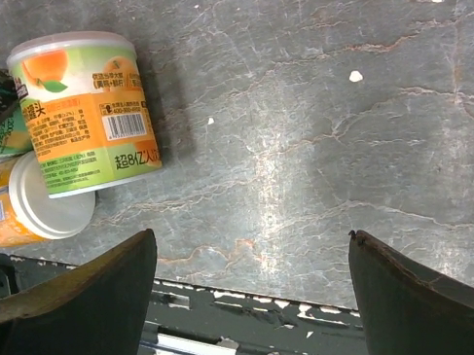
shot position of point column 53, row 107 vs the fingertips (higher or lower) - Higher.
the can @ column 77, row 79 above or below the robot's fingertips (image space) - Above.
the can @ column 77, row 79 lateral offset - Left 97 millimeters.
